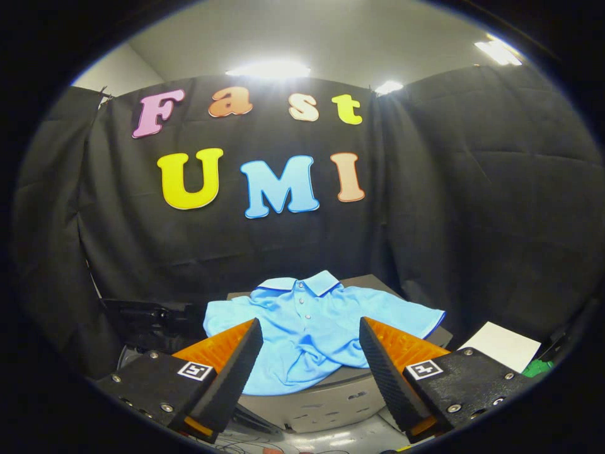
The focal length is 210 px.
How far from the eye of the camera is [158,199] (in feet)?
2.59

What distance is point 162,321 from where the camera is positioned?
0.40 meters

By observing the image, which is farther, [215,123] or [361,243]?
[361,243]

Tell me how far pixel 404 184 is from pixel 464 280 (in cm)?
64.7

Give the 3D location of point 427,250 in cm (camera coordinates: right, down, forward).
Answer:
(62.0, 12.6, 88.7)

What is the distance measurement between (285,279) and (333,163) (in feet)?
2.69

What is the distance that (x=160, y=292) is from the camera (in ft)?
2.58

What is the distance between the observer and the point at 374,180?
3.596 ft

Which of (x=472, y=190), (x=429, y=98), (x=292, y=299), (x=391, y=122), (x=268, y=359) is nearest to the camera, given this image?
(x=268, y=359)

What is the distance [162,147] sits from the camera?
0.76 m

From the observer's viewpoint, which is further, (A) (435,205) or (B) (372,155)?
(B) (372,155)

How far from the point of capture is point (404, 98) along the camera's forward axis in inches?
35.47

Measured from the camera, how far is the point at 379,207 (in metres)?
1.11

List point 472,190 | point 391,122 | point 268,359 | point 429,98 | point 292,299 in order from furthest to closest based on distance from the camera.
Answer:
point 391,122, point 429,98, point 472,190, point 292,299, point 268,359

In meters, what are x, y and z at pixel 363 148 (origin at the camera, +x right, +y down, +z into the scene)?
(0.346, -0.523, 1.074)

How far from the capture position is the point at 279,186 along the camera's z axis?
96.8 cm

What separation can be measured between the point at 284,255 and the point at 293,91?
105.0 centimetres

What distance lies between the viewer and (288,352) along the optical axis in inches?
9.67

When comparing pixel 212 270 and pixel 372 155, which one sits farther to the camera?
pixel 372 155

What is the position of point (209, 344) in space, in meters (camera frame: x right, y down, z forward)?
(-0.058, 0.080, 0.096)

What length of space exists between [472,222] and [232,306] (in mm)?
956

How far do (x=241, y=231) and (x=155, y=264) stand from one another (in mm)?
475

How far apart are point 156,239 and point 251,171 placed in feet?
1.93
